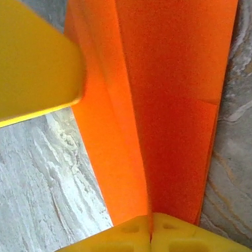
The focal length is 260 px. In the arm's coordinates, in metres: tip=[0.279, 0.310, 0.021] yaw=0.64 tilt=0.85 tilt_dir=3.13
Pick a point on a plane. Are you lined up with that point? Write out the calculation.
Plane: at (168, 69)
Where the gripper would land if lowered straight down: (160, 223)
Offset right in the image ~ 0.010 m
Offset up in the image ~ 0.055 m
Image right, in the arm's axes = (cos(yaw), sin(yaw)) = (cos(0.64), sin(0.64)) = (0.802, 0.597)
Image up, in the arm's axes = (-sin(yaw), cos(yaw)) = (-0.597, 0.802)
Move = offset right * image right + offset up * image up = 0.010 * (0.802, 0.597) + 0.055 * (-0.597, 0.802) = (-0.025, 0.050) m
New position = tip + move = (0.279, 0.310) + (-0.025, 0.050) = (0.254, 0.360) m
Distance to move = sqrt((-0.025)**2 + 0.050**2) = 0.056 m
Lined up (within 0.02 m)? 0.056 >= 0.02, so no
